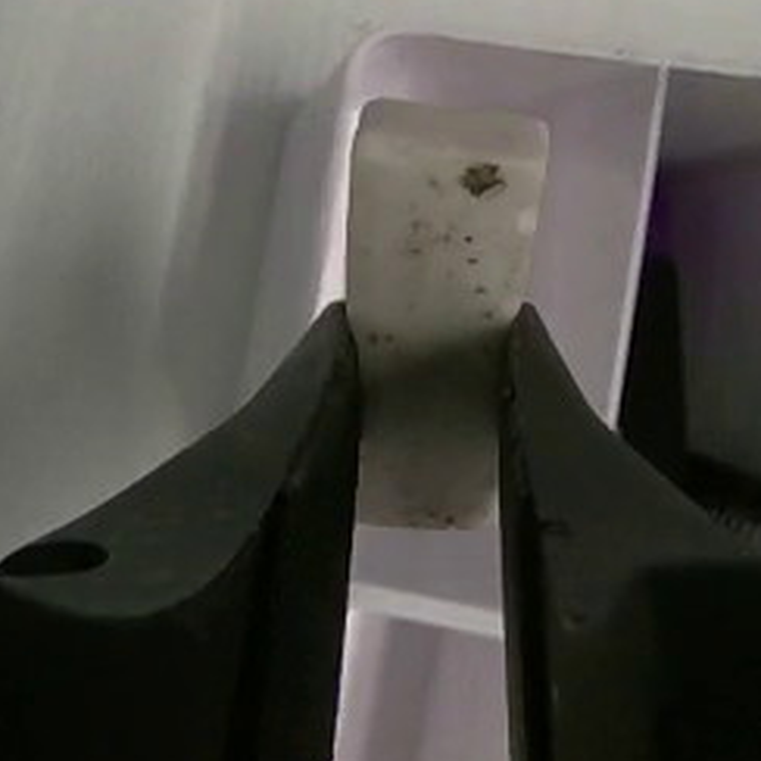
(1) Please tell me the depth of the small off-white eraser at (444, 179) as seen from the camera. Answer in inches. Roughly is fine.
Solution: 5 inches
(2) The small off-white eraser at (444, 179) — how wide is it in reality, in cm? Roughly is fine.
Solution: 2 centimetres
